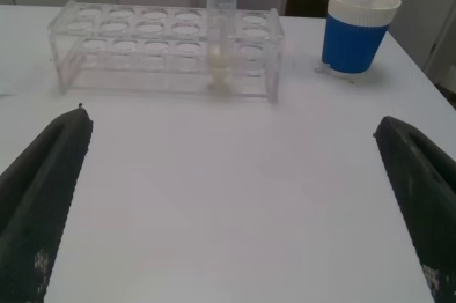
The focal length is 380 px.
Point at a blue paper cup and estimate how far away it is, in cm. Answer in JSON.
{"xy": [362, 5], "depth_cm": 40.5}
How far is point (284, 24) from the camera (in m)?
0.574
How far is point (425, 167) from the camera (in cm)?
9.3
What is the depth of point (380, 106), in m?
0.413
